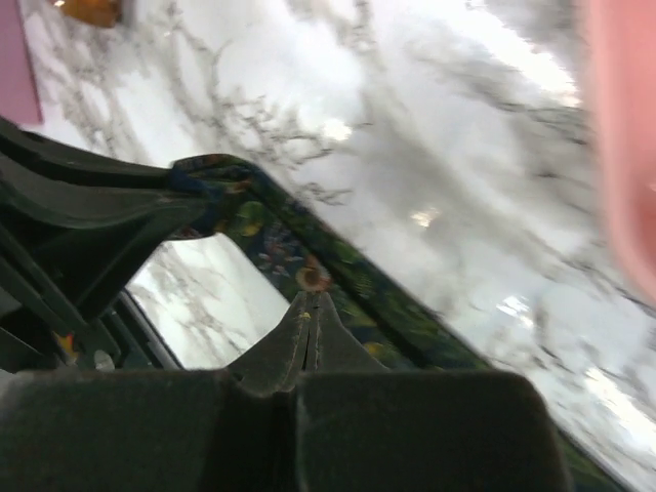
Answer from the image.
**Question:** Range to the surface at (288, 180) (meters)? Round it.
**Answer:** Approximately 0.23 meters.

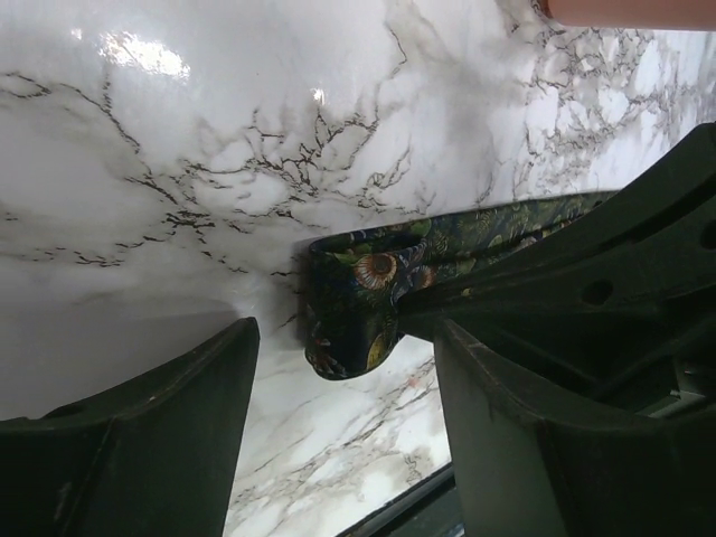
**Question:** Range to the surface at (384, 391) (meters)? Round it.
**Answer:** Approximately 0.24 meters.

